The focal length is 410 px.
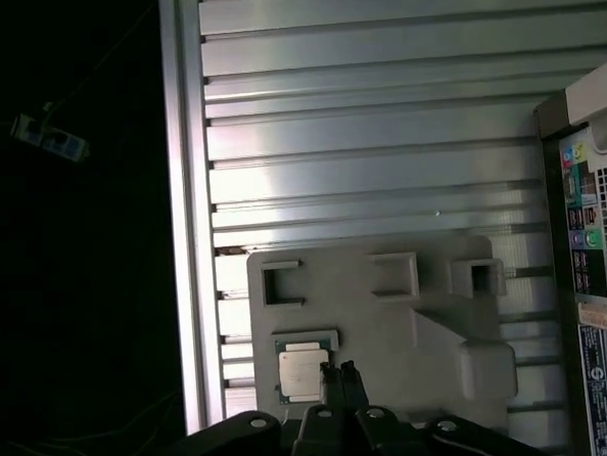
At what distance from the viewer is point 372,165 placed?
0.365m

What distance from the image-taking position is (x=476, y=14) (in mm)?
368

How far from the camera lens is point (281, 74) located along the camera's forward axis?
1.220 ft

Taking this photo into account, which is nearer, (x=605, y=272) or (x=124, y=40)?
(x=605, y=272)

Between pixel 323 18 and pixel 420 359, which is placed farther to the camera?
pixel 323 18

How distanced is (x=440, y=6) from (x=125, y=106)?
3.442 feet

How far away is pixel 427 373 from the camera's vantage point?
0.349m

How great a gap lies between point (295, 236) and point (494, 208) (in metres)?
0.179

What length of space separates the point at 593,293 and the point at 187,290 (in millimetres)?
337

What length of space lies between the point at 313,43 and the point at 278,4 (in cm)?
5.0

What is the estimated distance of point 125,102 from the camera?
1.181 metres

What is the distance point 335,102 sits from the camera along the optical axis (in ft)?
1.210

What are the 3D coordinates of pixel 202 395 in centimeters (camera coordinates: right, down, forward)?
(-9.1, 15.1, 36.1)

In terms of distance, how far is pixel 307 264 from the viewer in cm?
35.7

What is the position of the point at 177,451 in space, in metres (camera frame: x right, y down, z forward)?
(-0.030, 0.053, 0.094)

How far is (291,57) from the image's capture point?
372 mm

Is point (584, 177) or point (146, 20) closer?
point (584, 177)
